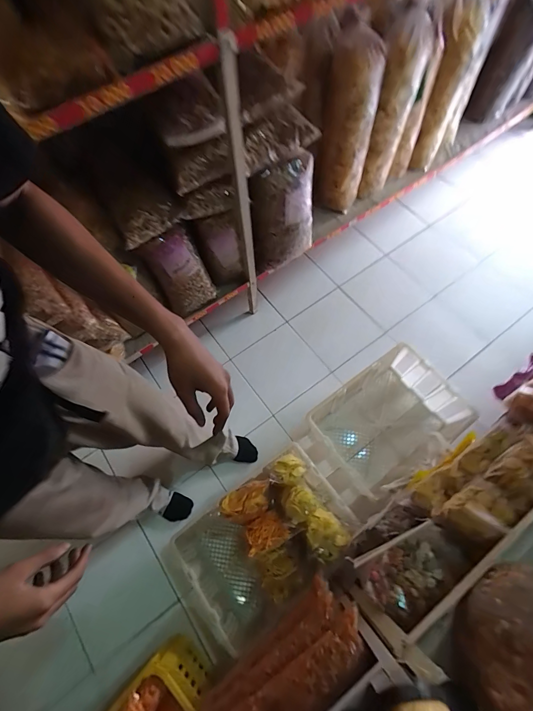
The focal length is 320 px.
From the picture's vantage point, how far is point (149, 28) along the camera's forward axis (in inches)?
21.25

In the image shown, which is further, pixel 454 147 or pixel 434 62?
pixel 454 147

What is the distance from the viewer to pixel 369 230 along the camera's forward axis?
4.928 feet

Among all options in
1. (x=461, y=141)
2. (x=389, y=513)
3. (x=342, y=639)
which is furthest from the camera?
(x=461, y=141)

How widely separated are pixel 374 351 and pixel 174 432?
86.6 cm

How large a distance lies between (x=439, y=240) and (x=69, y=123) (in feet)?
4.546

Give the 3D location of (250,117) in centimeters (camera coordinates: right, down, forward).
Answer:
(-3.7, -57.2, 80.3)

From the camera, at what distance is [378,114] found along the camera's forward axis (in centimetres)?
106.0

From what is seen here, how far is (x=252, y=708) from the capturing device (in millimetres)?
531

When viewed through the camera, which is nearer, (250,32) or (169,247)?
(250,32)

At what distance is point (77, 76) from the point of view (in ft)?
1.770

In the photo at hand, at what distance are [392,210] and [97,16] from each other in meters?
1.207

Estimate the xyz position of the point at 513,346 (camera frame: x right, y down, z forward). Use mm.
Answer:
(949, -31, 1233)

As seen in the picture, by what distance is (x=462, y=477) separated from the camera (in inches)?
28.15

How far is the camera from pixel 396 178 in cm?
133.4

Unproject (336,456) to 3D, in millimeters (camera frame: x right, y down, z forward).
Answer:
(247, 361, 1128)

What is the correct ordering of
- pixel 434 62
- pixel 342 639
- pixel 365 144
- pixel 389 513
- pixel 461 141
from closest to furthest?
pixel 342 639 → pixel 389 513 → pixel 434 62 → pixel 365 144 → pixel 461 141

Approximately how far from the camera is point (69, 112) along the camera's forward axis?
55.0 cm

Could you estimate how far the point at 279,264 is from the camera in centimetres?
119.1

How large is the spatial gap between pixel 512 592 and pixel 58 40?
1086 millimetres

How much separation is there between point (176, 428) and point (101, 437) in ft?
0.633

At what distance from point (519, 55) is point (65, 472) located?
168.8 cm
